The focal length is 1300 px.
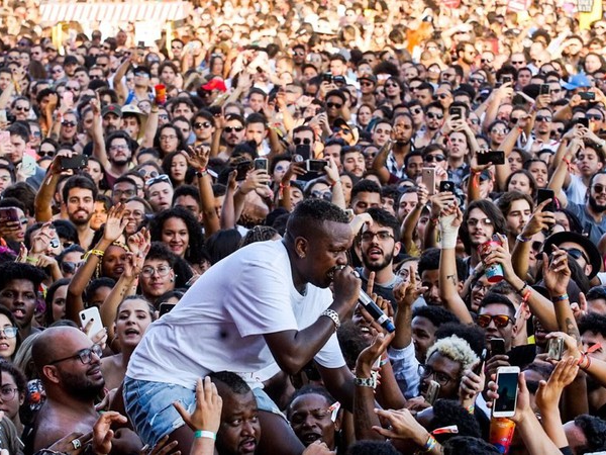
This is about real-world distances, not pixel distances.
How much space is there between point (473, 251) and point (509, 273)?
176cm

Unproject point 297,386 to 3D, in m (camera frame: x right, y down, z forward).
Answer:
(-0.03, 0.82, 6.72)

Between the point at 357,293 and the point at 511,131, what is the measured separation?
7.65m

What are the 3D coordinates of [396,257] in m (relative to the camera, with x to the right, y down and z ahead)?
(0.63, 0.20, 8.78)

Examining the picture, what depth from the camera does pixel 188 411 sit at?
4616 mm

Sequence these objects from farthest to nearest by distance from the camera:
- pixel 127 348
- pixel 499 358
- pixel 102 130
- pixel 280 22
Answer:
pixel 280 22 → pixel 102 130 → pixel 127 348 → pixel 499 358

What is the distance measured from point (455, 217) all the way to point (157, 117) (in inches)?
252

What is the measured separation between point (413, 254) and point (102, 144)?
4.36 meters

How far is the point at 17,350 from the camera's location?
714 cm

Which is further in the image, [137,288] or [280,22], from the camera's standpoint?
[280,22]

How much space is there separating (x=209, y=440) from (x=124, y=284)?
10.1 feet

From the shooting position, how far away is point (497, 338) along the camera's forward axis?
20.8ft

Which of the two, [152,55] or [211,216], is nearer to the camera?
[211,216]

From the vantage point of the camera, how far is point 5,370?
6.15 meters

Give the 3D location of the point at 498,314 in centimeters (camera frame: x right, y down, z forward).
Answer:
(105, 47, 702)

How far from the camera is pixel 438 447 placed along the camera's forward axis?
4.94m

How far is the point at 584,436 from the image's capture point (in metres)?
5.19

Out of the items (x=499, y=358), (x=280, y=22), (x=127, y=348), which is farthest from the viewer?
(x=280, y=22)

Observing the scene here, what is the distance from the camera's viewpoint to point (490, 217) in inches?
345

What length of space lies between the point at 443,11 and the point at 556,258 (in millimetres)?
14369

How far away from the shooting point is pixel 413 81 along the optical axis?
15888 millimetres

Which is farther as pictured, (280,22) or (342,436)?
(280,22)

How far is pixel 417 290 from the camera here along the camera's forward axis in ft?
20.8
